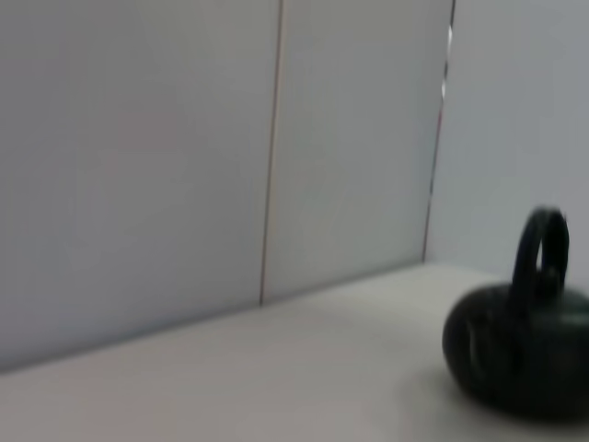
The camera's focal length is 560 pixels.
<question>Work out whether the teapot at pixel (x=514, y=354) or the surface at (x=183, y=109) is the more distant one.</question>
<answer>The surface at (x=183, y=109) is further.</answer>
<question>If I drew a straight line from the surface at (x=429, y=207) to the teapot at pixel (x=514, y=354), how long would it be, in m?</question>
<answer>approx 0.574 metres</answer>
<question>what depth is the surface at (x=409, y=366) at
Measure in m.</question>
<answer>Roughly 0.520 metres.</answer>
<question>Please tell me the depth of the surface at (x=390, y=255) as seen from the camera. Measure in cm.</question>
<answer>87.1 centimetres or so.</answer>
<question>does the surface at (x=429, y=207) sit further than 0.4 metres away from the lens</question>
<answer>Yes</answer>
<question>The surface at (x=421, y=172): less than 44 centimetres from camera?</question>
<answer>No</answer>
